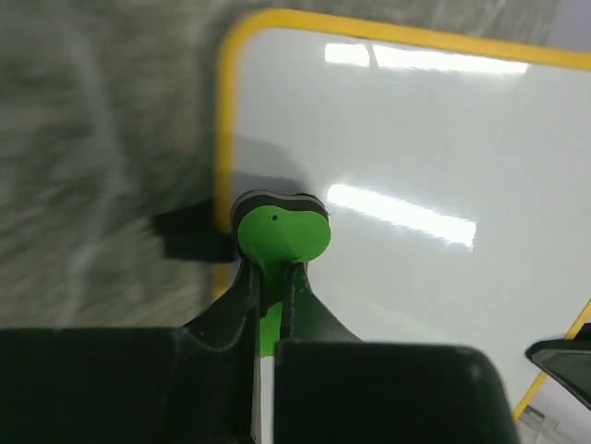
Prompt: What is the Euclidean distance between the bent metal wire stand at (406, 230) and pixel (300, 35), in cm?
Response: not in view

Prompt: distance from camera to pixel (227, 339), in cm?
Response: ~6.9 cm

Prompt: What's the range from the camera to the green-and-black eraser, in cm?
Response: ~12.6 cm

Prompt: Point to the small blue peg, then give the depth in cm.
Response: not visible

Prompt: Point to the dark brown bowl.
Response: dark brown bowl not visible

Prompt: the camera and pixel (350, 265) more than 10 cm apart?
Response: yes

